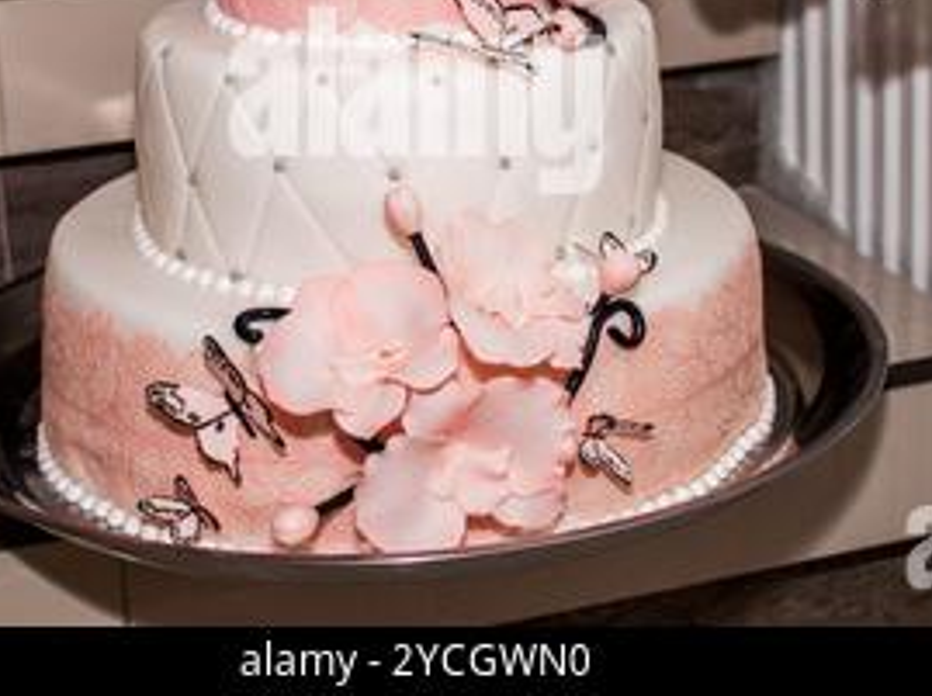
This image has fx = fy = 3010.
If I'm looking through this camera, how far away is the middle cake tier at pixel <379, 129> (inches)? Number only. 47.7
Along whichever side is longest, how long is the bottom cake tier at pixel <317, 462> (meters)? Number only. 0.301
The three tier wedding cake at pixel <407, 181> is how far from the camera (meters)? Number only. 1.216
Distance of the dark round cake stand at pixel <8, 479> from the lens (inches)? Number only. 51.6
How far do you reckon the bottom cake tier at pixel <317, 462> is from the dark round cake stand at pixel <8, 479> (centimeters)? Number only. 16.6
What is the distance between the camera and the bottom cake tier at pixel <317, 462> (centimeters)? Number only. 121.8
